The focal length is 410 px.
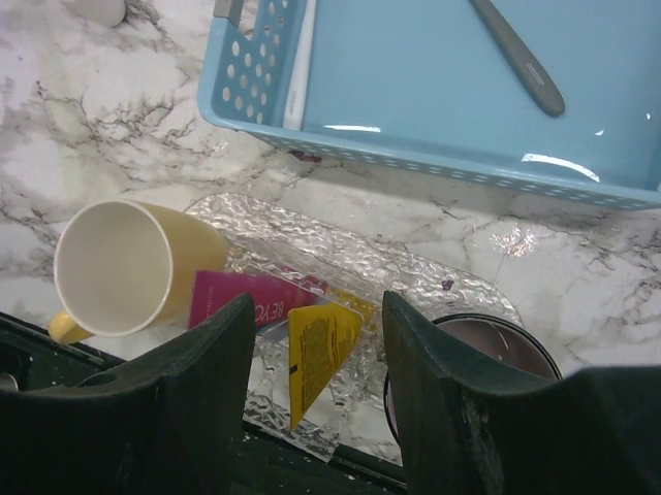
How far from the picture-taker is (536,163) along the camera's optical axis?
277 mm

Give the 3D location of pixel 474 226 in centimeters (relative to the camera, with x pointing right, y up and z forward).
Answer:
(10.0, 1.7, 28.8)

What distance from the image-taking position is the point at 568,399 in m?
0.036

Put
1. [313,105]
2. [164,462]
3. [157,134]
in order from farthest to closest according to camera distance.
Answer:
1. [157,134]
2. [313,105]
3. [164,462]

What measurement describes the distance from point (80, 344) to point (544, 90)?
1.406 feet

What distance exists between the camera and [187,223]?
0.840ft

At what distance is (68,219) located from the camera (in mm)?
366

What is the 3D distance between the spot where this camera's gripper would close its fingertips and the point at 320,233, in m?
0.167

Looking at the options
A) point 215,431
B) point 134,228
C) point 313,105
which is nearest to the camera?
point 215,431

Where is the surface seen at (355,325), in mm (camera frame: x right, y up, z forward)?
(12, -42, 228)

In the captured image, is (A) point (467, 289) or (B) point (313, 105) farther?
(B) point (313, 105)

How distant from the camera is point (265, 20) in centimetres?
28.0

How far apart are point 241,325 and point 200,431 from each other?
0.040 meters

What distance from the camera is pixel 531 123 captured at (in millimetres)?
278

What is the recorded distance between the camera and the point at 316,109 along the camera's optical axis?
0.312 metres

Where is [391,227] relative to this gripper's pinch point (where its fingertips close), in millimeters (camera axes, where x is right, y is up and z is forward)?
(49, 37, 152)

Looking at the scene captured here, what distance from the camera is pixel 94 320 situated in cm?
24.0

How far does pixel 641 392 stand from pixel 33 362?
1.535ft

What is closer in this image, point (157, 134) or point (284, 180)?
point (284, 180)

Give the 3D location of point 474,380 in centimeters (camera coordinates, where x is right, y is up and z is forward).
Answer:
(2.4, -2.2, 6.9)

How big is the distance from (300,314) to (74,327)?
0.172m

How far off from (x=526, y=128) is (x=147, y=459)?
294mm

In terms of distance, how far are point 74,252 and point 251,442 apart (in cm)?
19.8

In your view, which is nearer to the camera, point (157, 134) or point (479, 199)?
point (479, 199)

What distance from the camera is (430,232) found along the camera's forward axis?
29.5 centimetres

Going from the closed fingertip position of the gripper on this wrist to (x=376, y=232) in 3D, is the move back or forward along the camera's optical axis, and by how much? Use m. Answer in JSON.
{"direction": "forward", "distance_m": 0.155}

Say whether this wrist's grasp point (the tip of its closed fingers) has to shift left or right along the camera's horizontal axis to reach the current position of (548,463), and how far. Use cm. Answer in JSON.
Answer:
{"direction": "right", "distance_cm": 2.7}
